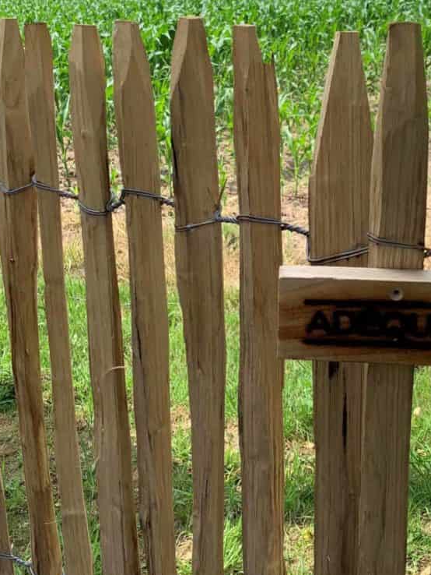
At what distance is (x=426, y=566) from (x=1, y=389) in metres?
2.18

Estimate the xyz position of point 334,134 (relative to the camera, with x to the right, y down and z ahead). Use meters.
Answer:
(0.19, -0.24, 1.27)

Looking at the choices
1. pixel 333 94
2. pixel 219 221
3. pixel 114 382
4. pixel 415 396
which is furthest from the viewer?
pixel 415 396

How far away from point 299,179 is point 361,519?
737 centimetres

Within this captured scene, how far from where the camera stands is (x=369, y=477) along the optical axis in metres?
1.41

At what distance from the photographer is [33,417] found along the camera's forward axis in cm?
201

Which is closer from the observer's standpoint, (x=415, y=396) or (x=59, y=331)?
(x=59, y=331)

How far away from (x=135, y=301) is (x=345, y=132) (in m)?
0.58

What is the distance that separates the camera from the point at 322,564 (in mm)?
1560

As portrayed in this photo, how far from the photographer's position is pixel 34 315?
77.1 inches

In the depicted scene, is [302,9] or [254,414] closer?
[254,414]

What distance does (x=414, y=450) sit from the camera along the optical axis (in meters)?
3.18

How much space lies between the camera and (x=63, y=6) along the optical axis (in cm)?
2095

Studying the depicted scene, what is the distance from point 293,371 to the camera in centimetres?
393

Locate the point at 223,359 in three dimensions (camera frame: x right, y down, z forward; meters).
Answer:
(0.02, 0.14, 1.60)

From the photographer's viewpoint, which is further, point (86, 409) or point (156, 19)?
point (156, 19)

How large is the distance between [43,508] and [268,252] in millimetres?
1035

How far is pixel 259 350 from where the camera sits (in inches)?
57.7

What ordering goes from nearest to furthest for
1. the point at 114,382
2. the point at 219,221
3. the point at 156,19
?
the point at 219,221
the point at 114,382
the point at 156,19

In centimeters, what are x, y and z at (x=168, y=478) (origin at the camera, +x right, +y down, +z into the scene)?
(-10, 40, 175)

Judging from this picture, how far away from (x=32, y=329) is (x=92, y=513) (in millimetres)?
1321

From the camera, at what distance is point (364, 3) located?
17.4 metres

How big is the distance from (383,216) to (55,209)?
2.62ft
